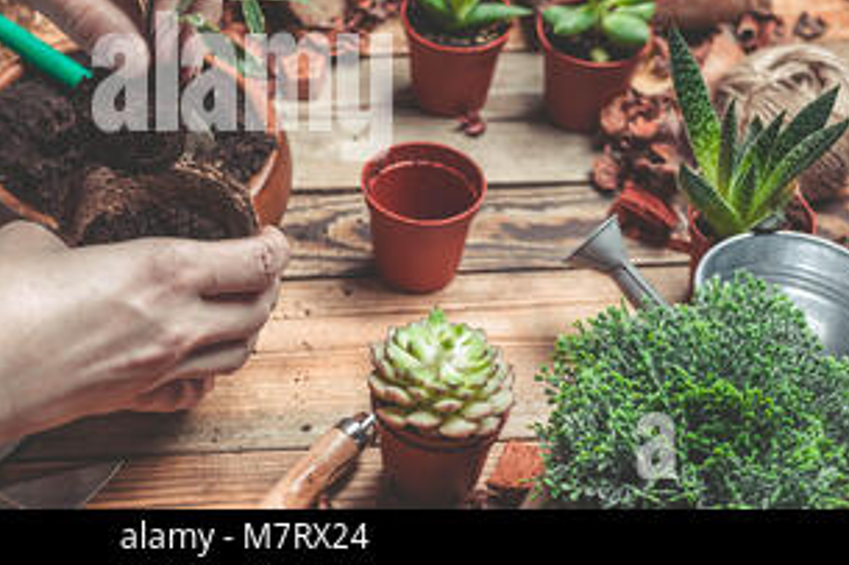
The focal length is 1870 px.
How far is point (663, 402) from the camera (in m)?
0.738
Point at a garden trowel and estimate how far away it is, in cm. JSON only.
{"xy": [9, 496], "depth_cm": 81.6}
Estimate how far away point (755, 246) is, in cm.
86.1
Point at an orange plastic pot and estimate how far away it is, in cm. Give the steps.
Location: (421, 212)
Edge pixels: (413, 290), (427, 143)
Span in pixels = √((427 - 413)² + (290 - 143)²) = 148 px
Physical span ≈ 7.3 cm
Distance from the camera = focal length · physical span / span in pixels = 1870 · 7.3 / 148 = 92.2 cm
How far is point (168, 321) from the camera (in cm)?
79.1
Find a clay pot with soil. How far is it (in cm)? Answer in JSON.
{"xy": [104, 171], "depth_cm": 83.9}
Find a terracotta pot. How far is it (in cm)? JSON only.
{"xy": [12, 207], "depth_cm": 88.6}
